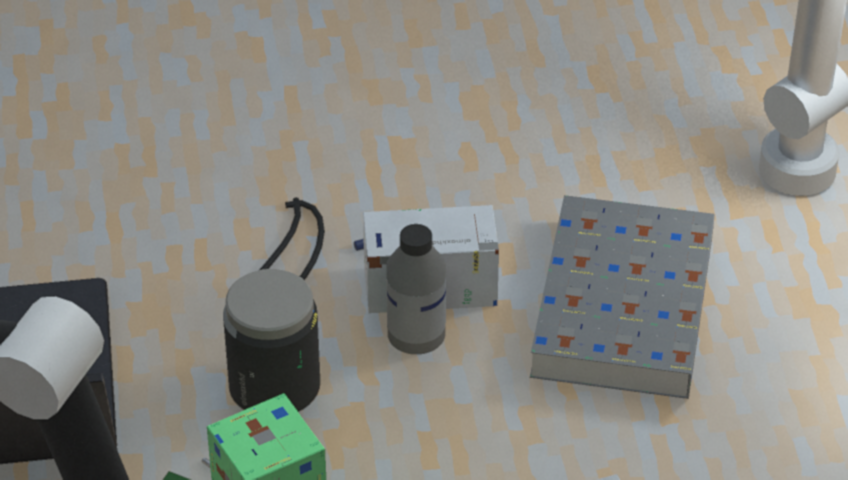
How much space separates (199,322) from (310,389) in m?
0.16

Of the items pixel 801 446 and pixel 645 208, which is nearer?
pixel 801 446

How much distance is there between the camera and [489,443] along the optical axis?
225.3 cm

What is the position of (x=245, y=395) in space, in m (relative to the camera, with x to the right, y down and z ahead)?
(-0.163, 0.142, 2.258)

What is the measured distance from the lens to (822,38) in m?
2.37

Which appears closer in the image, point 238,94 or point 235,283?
point 235,283

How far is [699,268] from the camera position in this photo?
2368mm

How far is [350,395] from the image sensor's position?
2296mm

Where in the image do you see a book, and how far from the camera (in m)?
(623, 297), 2.340 m

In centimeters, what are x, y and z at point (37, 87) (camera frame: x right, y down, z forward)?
(-40.8, -16.1, 261.5)

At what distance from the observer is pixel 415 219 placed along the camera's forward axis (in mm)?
2358

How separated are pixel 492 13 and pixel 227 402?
629mm

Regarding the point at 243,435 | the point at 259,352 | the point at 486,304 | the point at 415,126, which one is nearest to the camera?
the point at 243,435

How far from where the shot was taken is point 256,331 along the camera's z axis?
219.6 centimetres

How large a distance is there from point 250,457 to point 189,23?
84.4cm

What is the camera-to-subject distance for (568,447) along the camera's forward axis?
88.57 inches

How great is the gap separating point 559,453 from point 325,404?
22.2 cm

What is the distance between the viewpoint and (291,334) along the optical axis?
2.21 m

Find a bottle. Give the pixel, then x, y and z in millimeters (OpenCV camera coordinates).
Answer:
[416,293], at (-7, 49, 2278)
